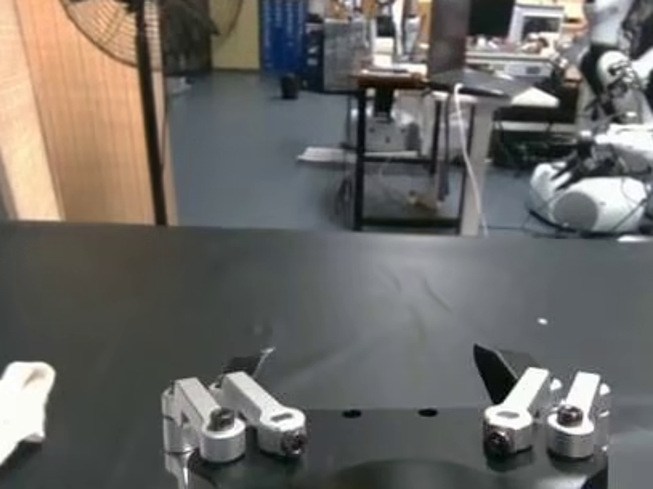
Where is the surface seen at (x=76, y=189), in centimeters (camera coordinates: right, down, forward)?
(-91.8, -20.1, 197.8)

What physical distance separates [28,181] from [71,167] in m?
0.758

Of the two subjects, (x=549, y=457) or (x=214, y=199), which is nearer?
(x=549, y=457)

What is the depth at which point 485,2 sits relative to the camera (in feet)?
11.410

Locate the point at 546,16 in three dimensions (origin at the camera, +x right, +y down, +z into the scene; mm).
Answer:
(2062, -2137, 4800)

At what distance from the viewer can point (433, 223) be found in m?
2.585

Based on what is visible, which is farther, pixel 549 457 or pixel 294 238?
pixel 294 238

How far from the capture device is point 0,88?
108.4 centimetres

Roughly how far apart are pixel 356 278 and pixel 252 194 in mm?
2546

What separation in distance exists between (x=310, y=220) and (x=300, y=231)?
2084mm

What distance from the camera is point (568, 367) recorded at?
389mm

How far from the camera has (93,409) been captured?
0.352 metres

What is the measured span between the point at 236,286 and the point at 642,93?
2.358 m

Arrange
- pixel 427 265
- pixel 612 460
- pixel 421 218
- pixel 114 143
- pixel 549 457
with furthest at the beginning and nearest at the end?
pixel 421 218
pixel 114 143
pixel 427 265
pixel 612 460
pixel 549 457

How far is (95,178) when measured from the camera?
1.965 meters

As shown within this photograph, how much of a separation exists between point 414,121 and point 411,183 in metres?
0.781

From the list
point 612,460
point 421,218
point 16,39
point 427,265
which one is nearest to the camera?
point 612,460

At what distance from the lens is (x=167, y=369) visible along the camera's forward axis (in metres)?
0.389

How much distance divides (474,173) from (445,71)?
1.158 ft

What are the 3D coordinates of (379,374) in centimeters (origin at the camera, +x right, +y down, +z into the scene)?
(3.9, 9.4, 38.4)

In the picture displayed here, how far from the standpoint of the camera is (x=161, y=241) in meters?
0.578

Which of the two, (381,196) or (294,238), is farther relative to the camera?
(381,196)

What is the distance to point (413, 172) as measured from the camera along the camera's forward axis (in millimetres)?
3443
